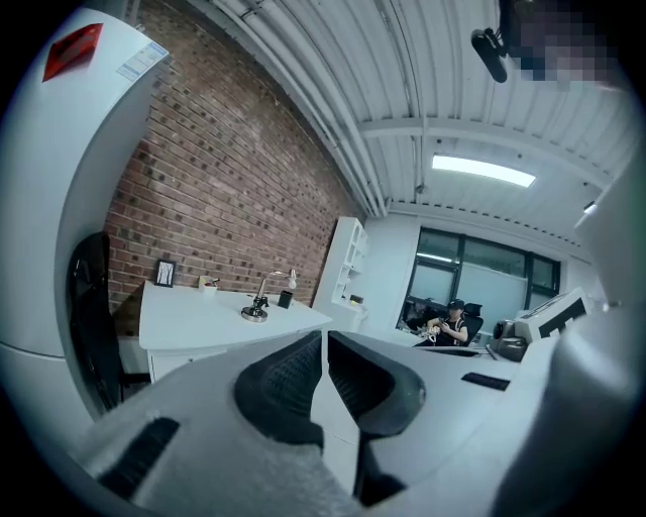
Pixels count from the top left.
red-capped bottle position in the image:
not visible
estimated depth of the lamp located at (259, 301):
80 cm
camera range to the spot at (373, 242):
299 cm
the spot at (284, 149) depth (from camera):
117 cm
